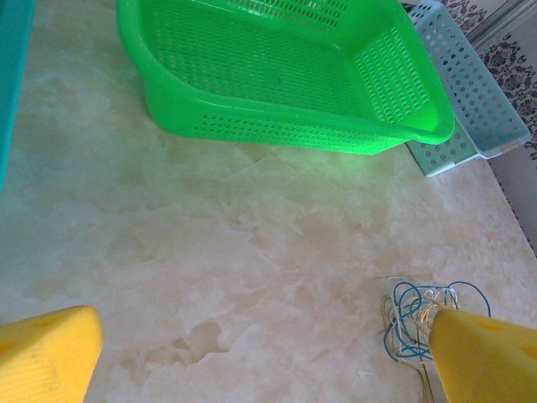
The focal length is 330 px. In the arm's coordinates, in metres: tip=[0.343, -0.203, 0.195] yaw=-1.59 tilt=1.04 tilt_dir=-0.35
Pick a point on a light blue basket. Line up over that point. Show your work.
Light blue basket: at (13, 34)
Going straight down, the gripper lands at: (141, 358)
Gap right in the picture ≈ -0.112 m
Gap up in the picture ≈ 0.145 m
Picture right, in the arm's axes = (cos(yaw), sin(yaw)) = (cos(-1.59), sin(-1.59)) = (-0.019, -1.000)
Picture up, in the arm's axes = (-sin(yaw), cos(yaw)) = (1.000, -0.019)
Move = gap right × picture right + gap up × picture up = -0.112 × (-0.019, -1.000) + 0.145 × (1.000, -0.019) = (0.147, 0.109) m
Target = tip + move = (0.343, -0.203) + (0.147, 0.109) = (0.490, -0.094) m
Distance to move = √(0.147² + 0.109²) = 0.183 m
Lined up before the move (within 0.02 m)? 0.183 ≥ 0.02, so no
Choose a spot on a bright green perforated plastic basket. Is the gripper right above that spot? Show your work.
Bright green perforated plastic basket: at (323, 75)
Going straight down, the gripper lands at: (141, 358)
Gap right in the picture ≈ 0.178 m
Gap up in the picture ≈ 0.367 m
Picture right, in the arm's axes = (cos(yaw), sin(yaw)) = (cos(-1.59), sin(-1.59)) = (-0.019, -1.000)
Picture up, in the arm's axes = (-sin(yaw), cos(yaw)) = (1.000, -0.019)
Move = gap right × picture right + gap up × picture up = 0.178 × (-0.019, -1.000) + 0.367 × (1.000, -0.019) = (0.364, -0.185) m
Target = tip + move = (0.343, -0.203) + (0.364, -0.185) = (0.707, -0.388) m
Distance to move = √(0.364² + (-0.185)²) = 0.408 m
Lined up (within 0.02 m)? 0.408 ≥ 0.02, so no
